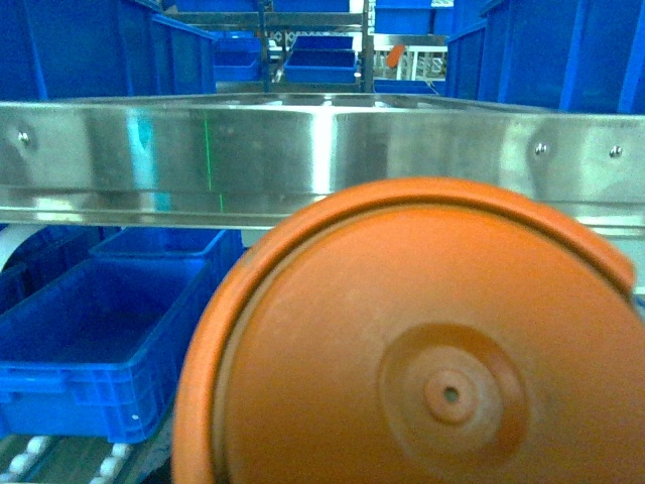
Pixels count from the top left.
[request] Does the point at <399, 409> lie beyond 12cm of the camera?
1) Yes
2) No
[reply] 2) No
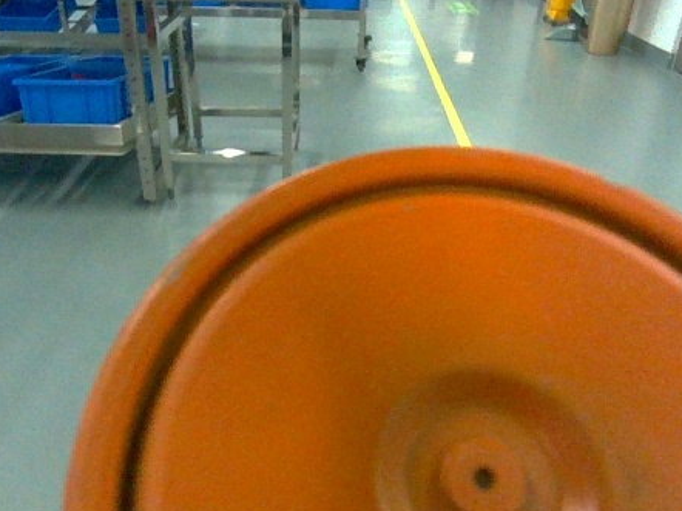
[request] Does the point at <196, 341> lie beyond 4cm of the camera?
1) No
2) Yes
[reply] 2) Yes
